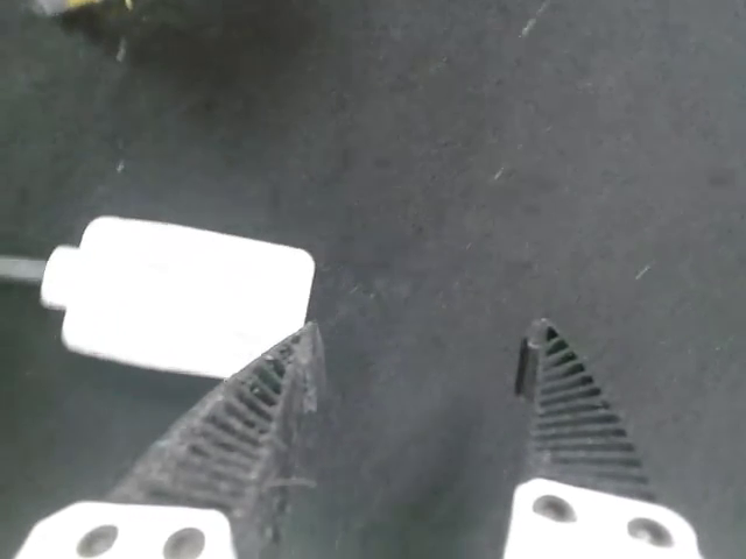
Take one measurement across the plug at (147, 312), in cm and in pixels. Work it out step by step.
Actual size ≈ 3.4 cm
Opposite edges: (138, 365), (165, 223)
Apparent size = sqrt((165 - 138)^2 + (365 - 223)^2) = 145 px
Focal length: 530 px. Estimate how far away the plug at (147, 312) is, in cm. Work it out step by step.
Distance from the camera = focal length * actual size / apparent size = 530 * 3.4 / 145 = 12.4 cm
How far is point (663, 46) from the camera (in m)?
0.169
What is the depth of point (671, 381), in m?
0.169
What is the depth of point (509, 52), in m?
0.156
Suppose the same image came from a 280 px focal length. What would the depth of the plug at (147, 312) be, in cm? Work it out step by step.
Distance from the camera = focal length * actual size / apparent size = 280 * 3.4 / 145 = 6.6 cm
